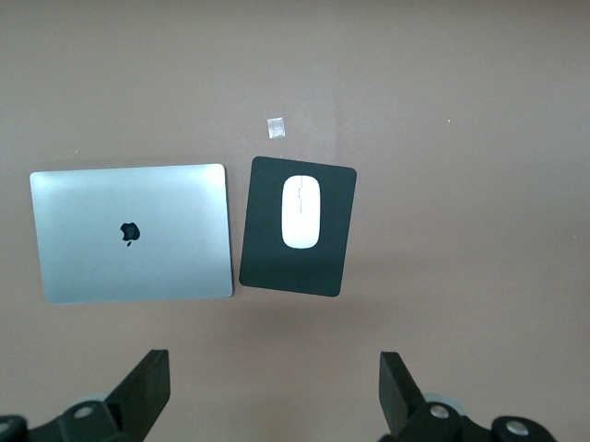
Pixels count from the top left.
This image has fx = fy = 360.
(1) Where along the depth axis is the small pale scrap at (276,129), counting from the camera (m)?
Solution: about 0.546 m
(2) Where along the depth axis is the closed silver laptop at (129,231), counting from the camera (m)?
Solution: about 0.556 m
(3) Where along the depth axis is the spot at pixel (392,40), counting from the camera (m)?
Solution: about 0.529 m
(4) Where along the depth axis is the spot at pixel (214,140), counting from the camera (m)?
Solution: about 0.549 m
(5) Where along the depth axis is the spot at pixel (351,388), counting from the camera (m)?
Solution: about 0.592 m
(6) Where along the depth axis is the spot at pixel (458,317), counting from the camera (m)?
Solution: about 0.576 m
